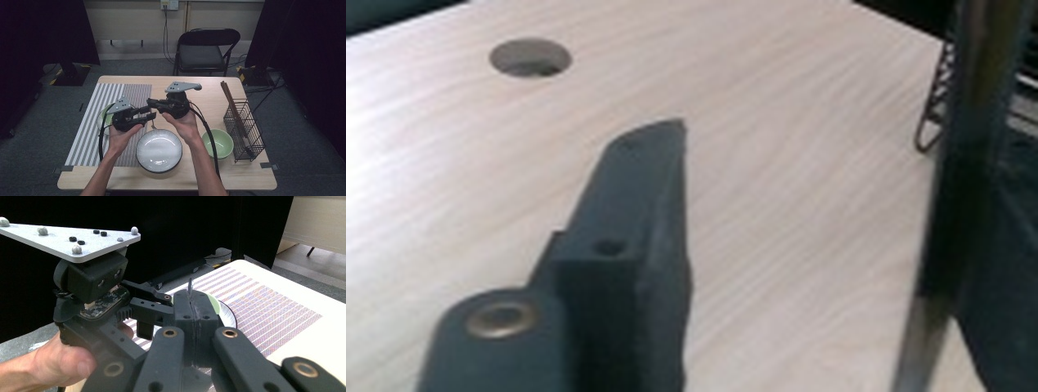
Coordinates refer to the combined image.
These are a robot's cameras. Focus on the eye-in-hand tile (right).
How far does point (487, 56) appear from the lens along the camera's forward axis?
49.1cm

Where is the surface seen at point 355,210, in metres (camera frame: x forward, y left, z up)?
(0.373, 0.153, -0.006)

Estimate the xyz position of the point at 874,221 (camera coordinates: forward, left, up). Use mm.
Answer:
(403, -94, -13)

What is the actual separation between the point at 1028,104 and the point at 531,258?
329mm

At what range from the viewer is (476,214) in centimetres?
37.9

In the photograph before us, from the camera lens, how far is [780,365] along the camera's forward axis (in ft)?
1.07

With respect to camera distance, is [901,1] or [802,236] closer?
[802,236]

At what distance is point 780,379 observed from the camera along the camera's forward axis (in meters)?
0.32

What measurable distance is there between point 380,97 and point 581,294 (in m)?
0.41

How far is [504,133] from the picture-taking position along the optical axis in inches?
16.95

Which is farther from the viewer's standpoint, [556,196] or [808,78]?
[808,78]

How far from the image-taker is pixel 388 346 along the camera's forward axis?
0.32 metres

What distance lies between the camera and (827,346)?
1.106 feet

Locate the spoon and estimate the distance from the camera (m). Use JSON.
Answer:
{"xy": [962, 174], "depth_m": 0.086}

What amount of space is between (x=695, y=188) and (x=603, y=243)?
1.099ft

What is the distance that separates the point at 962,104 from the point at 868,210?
334 mm

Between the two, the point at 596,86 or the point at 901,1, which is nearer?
the point at 596,86

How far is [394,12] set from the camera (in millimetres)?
988
